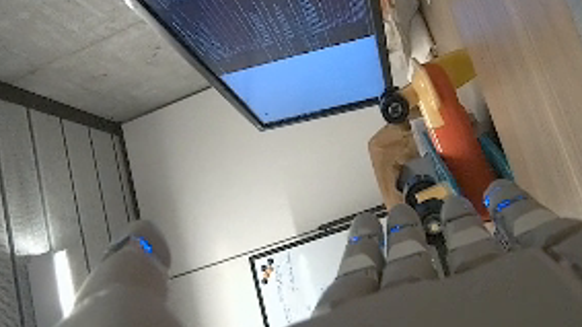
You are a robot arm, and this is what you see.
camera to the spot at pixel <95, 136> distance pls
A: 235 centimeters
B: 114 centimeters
A
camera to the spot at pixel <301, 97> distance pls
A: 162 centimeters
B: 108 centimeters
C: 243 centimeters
B
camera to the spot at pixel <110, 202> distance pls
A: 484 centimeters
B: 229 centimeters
B
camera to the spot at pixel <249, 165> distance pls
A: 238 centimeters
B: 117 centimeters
A
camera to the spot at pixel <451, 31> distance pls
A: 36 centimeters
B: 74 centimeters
B
